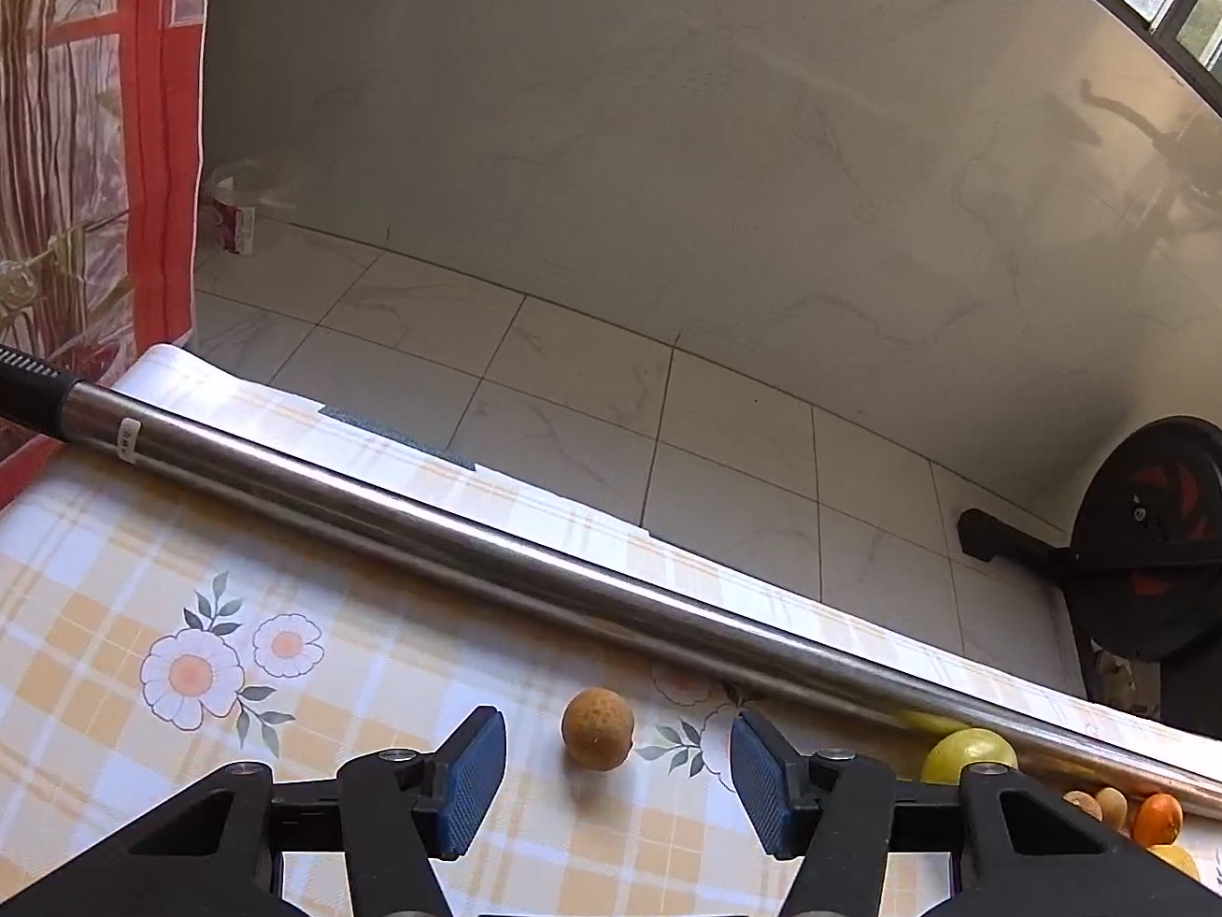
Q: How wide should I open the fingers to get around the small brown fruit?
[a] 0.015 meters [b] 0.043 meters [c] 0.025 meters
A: [c]
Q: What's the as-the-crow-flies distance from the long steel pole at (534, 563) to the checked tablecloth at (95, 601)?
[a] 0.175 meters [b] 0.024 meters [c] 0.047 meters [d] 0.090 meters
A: [a]
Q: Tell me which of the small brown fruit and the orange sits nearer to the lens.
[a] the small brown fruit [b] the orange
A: [a]
